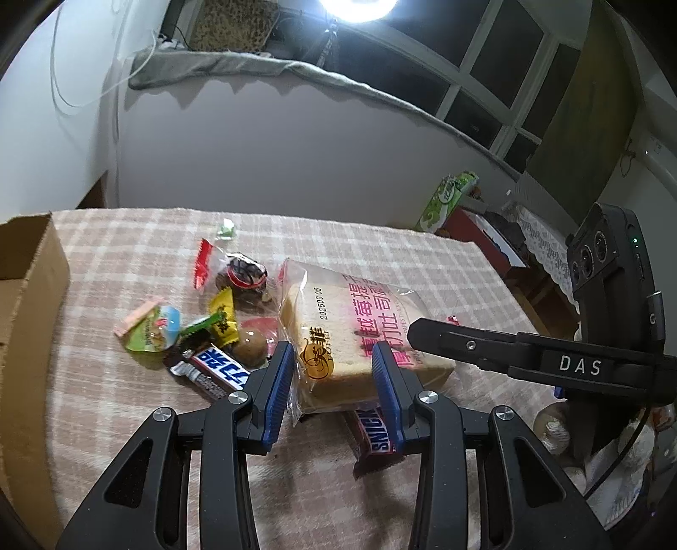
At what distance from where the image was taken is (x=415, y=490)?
0.14 metres

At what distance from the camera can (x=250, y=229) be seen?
0.28m

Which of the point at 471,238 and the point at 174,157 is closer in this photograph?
the point at 174,157

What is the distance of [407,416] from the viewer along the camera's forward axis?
7.3 cm

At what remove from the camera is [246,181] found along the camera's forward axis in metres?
0.67

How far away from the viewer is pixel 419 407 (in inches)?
2.93

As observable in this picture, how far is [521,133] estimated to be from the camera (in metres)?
1.45

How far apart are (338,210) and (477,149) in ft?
1.94

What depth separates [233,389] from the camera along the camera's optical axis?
0.450 ft

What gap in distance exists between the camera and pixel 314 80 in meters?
0.51

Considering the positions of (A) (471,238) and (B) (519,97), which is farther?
(B) (519,97)

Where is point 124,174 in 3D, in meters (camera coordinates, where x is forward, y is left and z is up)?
(0.504, 0.580, 0.300)

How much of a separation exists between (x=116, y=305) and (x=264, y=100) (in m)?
0.59

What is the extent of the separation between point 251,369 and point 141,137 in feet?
2.23

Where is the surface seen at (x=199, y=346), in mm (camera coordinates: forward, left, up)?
(157, 92, -44)

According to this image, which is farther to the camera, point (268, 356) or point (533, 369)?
point (268, 356)

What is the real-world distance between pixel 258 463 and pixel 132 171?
2.488 feet
